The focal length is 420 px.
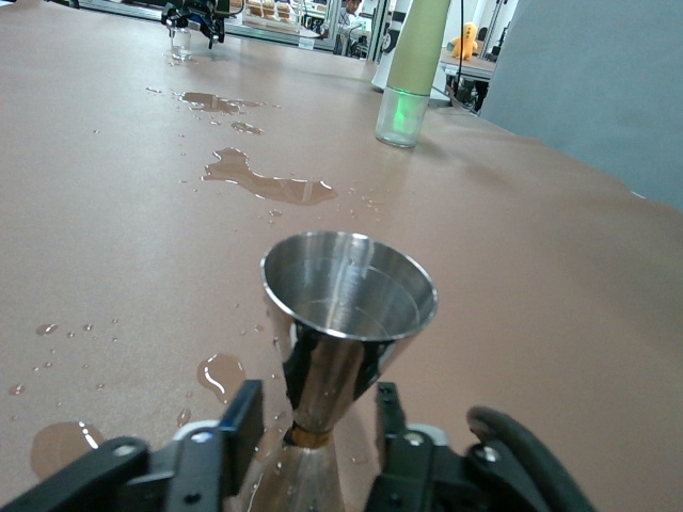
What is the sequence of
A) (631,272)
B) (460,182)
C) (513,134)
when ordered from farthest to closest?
1. (513,134)
2. (460,182)
3. (631,272)

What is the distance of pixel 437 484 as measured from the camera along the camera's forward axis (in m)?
0.101

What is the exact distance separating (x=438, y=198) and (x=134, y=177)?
33.7cm

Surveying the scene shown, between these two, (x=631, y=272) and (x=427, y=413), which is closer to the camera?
(x=427, y=413)

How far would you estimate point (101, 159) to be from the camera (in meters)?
0.422

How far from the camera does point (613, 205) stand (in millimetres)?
622

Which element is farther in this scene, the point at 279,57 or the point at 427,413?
the point at 279,57

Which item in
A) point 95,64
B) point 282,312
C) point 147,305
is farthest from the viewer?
point 95,64

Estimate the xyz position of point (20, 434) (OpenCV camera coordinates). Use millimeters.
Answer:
(-139, 75, 176)

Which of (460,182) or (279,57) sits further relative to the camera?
(279,57)

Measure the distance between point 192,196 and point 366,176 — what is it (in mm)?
224

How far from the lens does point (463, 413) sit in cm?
23.3

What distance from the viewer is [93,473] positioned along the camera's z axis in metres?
0.099

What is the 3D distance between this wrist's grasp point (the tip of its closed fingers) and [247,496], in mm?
49

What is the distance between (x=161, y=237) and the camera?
323 mm

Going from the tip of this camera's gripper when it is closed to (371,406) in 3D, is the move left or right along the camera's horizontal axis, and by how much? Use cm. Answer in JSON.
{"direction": "right", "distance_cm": 2.5}

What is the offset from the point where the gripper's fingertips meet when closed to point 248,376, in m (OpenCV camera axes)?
(-0.043, 0.001, 0.062)

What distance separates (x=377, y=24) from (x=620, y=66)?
880mm

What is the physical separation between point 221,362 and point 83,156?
31.8cm

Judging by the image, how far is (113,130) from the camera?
0.496 meters

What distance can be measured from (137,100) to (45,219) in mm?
376

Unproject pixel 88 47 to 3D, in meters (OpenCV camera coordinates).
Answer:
(-0.550, -0.457, 0.879)

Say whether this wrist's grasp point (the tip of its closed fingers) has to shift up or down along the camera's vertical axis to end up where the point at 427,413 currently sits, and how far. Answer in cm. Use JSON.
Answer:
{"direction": "down", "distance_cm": 2.2}

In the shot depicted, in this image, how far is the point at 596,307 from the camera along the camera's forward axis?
1.177ft

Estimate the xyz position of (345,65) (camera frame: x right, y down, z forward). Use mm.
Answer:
(2, -669, 1412)

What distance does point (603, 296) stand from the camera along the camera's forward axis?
380mm

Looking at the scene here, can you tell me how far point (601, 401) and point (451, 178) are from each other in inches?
15.20
